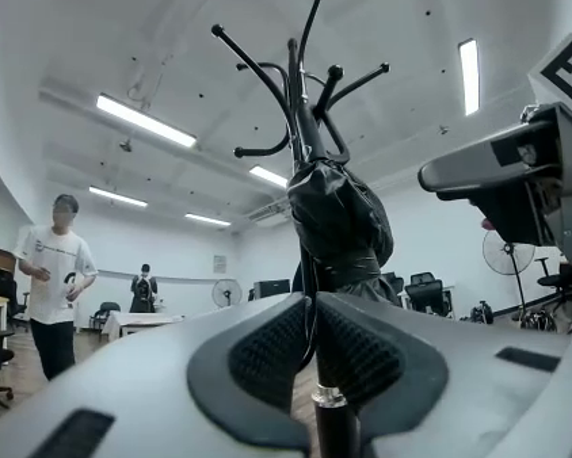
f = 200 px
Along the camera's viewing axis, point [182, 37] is 4.1 ft out.
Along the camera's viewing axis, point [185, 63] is 6.7 ft out.
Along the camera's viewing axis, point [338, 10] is 5.0 ft out.
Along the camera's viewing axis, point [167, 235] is 19.2 ft out.
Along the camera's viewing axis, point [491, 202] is 0.4 ft out.
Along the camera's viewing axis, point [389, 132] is 11.8 ft out.
